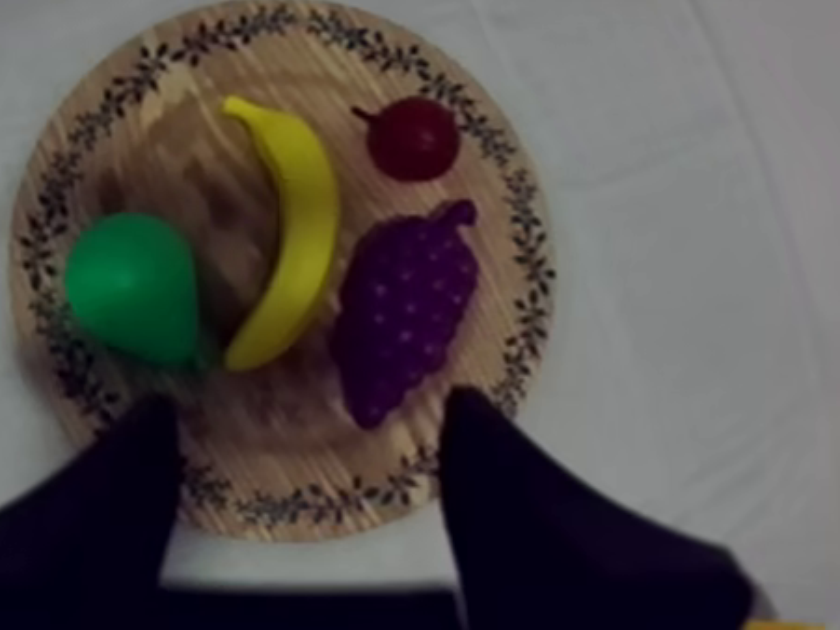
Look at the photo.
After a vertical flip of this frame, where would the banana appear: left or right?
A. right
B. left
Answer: B
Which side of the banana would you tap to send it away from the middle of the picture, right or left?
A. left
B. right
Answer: B
